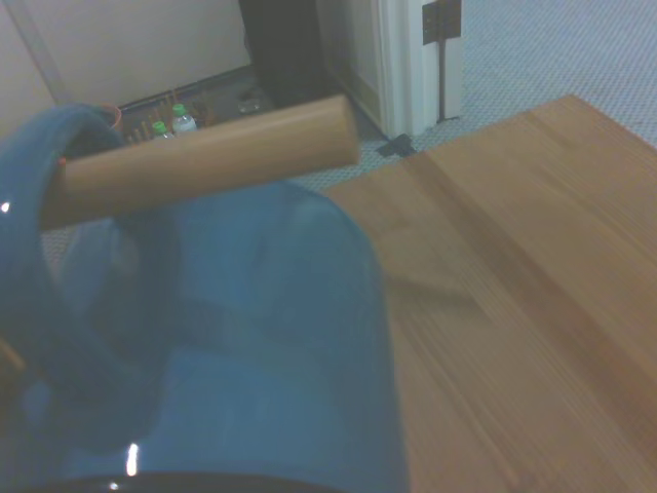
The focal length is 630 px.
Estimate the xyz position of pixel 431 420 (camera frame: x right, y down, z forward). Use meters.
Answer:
(0.053, 0.086, 0.318)

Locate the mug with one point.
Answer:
[237,350]

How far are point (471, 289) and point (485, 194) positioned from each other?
8.7 cm

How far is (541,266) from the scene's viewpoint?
37.9cm

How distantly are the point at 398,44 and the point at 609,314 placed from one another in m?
1.290

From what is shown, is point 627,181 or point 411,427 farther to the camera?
point 627,181

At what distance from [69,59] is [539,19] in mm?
1433

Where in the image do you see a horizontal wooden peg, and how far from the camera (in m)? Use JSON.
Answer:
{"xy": [204, 159], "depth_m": 0.100}

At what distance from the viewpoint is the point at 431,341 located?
35.2 centimetres

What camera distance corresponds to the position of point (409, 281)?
0.387m

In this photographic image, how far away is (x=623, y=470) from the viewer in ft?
0.942

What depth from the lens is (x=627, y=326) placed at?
341 mm

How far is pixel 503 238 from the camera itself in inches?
15.76

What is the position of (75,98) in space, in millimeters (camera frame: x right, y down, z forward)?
(-740, -448, 1878)

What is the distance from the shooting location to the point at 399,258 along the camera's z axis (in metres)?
0.402

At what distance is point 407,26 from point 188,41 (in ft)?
2.394

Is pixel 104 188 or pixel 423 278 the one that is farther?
pixel 423 278

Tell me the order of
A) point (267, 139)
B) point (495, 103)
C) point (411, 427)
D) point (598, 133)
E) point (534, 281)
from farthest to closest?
point (495, 103) > point (598, 133) > point (534, 281) > point (411, 427) > point (267, 139)

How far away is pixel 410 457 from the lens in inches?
12.04
